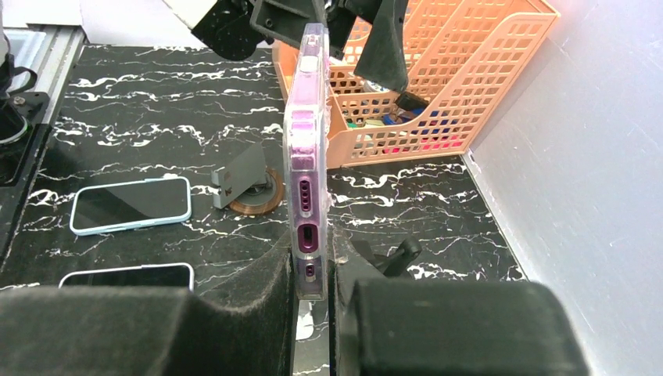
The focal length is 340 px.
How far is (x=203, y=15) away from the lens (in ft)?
1.190

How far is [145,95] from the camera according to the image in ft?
2.045

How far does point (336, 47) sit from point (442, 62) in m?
0.290

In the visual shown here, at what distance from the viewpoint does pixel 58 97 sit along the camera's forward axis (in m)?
0.593

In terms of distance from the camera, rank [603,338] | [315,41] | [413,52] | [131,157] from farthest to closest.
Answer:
[413,52] > [131,157] > [603,338] > [315,41]

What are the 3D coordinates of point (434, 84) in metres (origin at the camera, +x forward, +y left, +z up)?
(0.599, -0.181, 0.190)

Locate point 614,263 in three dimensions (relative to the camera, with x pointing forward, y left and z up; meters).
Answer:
(0.414, -0.349, -0.089)

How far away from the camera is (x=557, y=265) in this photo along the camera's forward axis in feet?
1.597

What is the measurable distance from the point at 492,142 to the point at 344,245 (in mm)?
571

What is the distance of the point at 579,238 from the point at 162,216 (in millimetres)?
576

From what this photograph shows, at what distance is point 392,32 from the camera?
0.318 metres

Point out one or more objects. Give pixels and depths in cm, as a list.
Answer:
- orange basket (469, 70): 48.6 cm

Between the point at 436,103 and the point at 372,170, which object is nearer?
the point at 436,103

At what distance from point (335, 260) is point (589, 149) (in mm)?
481

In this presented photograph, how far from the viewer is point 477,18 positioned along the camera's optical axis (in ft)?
1.664

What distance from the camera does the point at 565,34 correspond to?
45.7cm

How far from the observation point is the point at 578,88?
0.445m

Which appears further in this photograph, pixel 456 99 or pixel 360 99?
pixel 360 99
